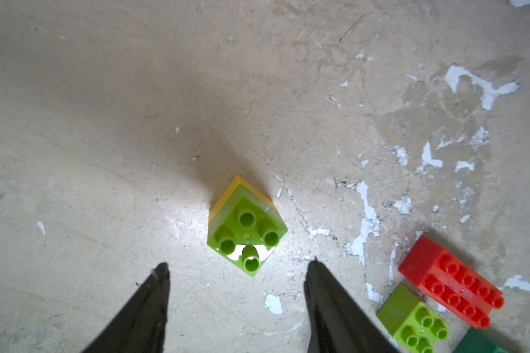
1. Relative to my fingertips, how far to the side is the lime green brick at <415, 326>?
Right by 4.7in
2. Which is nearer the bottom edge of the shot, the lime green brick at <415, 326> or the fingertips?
The lime green brick at <415, 326>
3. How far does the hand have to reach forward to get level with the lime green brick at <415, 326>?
Around 1.2in
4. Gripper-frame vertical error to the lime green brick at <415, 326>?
Down by 3.7in
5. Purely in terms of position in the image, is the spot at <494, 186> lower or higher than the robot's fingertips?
Higher
